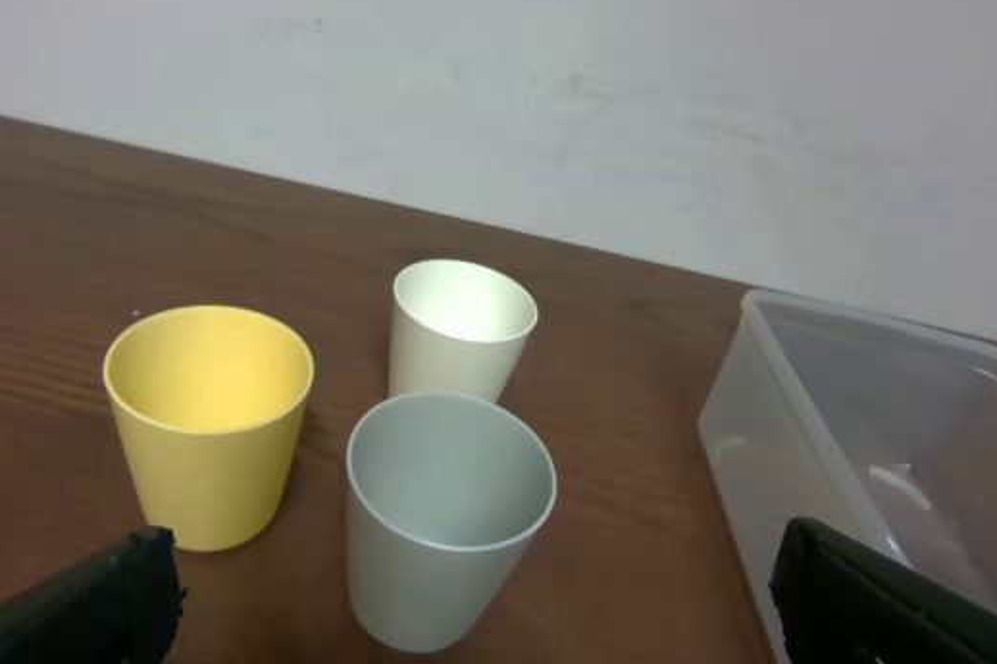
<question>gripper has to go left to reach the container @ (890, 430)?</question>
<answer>nope</answer>
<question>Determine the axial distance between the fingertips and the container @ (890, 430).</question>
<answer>270 mm</answer>
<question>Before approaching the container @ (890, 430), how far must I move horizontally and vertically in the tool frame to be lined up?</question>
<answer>right by 281 mm / down by 165 mm</answer>
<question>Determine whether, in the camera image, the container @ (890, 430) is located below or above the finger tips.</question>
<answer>above</answer>
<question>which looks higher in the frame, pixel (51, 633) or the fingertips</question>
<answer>the fingertips</answer>
